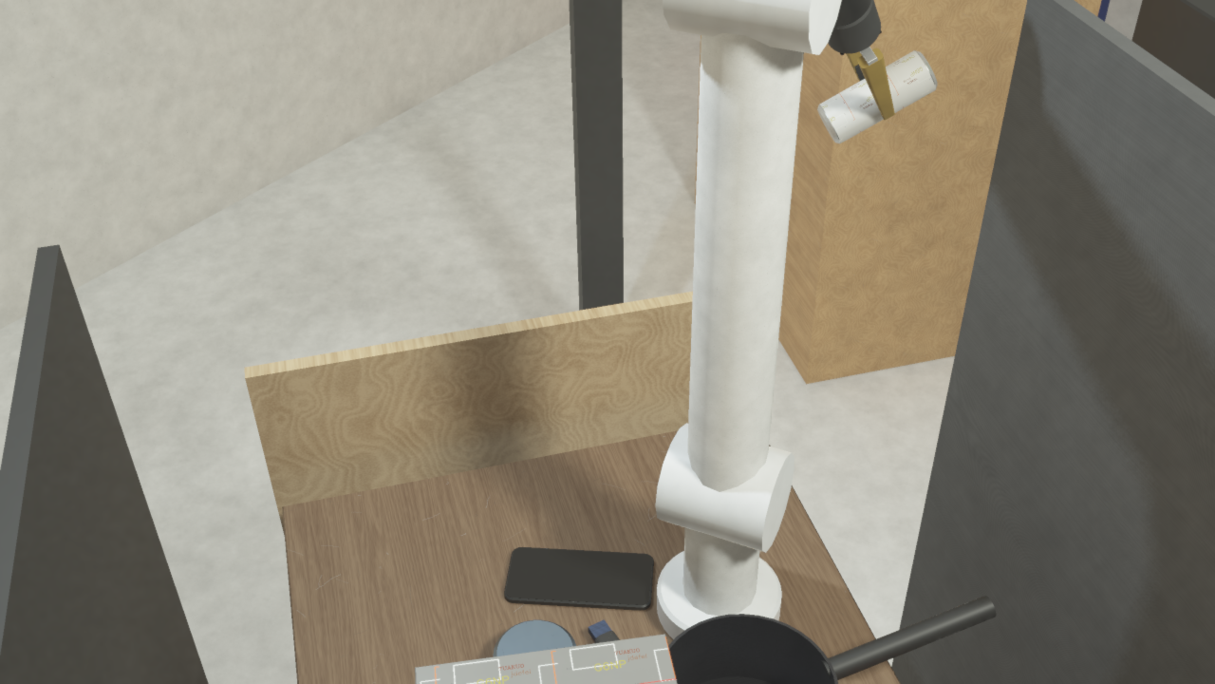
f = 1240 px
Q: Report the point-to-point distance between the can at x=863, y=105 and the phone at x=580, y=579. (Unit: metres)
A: 0.63 m or so.
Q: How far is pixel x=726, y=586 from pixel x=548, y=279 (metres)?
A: Estimated: 2.12 m.
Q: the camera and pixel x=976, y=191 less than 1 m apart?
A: no
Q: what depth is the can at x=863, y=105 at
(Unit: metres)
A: Looks like 1.45 m.
